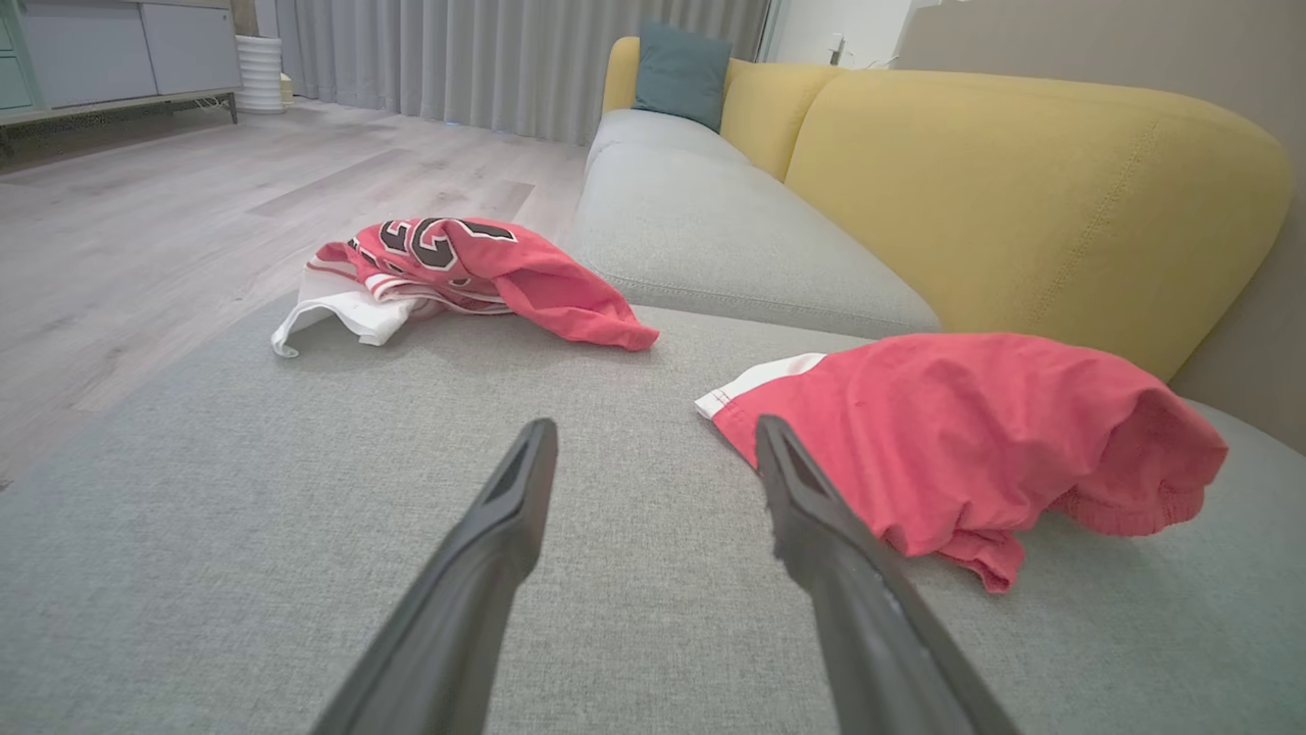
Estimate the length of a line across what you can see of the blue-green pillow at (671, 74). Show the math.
Physical span ≈ 44.0 cm
Edge pixels: (637, 70), (723, 82)
Span in the image = √((723 - 637)² + (82 - 70)²) = 87 px
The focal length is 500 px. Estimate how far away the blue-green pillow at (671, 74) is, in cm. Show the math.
Depth = focal length · physical span / span in the image = 500 · 44.0 / 87 = 252.9 cm
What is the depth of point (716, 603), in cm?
21.5
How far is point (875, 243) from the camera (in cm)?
100.4
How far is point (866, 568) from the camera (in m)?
0.068
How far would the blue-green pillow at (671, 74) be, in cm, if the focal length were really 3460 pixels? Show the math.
Depth = focal length · physical span / span in the image = 3460 · 44.0 / 87 = 1749.9 cm
